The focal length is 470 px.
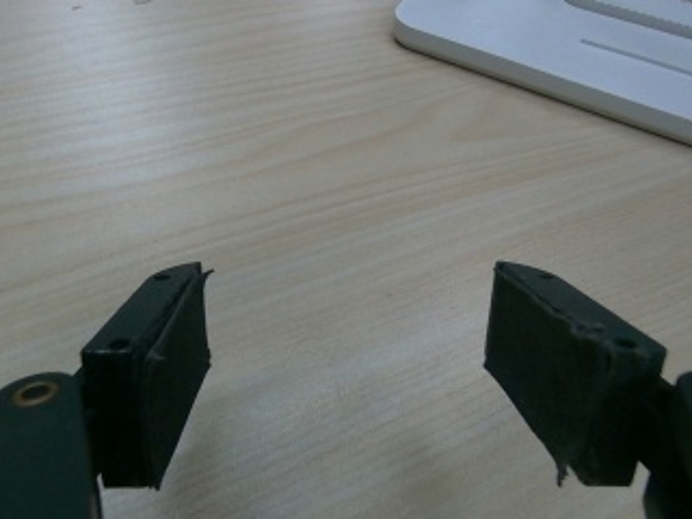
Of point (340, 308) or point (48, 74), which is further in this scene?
point (48, 74)

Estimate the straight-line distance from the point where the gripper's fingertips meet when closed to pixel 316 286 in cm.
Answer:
3.2

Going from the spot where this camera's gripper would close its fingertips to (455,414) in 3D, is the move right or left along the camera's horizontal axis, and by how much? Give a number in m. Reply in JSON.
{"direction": "right", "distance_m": 0.028}

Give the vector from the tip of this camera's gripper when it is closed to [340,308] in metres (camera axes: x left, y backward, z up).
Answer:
(0.003, -0.027, -0.007)

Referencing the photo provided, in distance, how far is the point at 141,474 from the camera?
67 mm

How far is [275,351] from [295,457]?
0.03 m

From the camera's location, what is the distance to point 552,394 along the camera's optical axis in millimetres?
79

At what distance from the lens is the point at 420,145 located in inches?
7.71

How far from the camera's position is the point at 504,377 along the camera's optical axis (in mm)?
93

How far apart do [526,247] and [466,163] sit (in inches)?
1.78

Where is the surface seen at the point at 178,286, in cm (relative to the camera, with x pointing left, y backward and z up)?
(3.0, -8.3, -0.5)

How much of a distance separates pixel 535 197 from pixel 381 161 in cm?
6.1

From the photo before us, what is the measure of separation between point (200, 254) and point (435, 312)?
0.07m

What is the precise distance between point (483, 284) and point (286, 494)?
8.9 centimetres

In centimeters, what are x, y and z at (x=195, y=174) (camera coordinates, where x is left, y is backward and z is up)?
(5.4, -16.6, 3.1)

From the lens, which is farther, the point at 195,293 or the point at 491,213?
the point at 491,213

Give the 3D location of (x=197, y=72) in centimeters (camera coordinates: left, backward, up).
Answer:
(6.6, -20.5, 8.4)

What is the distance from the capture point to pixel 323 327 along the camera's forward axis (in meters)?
0.14

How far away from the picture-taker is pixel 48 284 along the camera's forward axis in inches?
5.08

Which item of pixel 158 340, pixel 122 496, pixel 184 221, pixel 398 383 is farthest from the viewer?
pixel 184 221

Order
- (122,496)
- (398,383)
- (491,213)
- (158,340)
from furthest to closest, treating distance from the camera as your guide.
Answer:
(491,213) > (398,383) > (122,496) > (158,340)

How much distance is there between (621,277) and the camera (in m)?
0.17

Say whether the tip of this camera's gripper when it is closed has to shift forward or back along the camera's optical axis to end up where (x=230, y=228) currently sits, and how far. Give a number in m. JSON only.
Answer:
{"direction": "forward", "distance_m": 0.039}

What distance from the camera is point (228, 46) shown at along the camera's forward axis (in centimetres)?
22.2

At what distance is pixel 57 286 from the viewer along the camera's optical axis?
0.424ft

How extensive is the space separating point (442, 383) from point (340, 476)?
0.04m

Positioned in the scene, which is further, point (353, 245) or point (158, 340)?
point (353, 245)
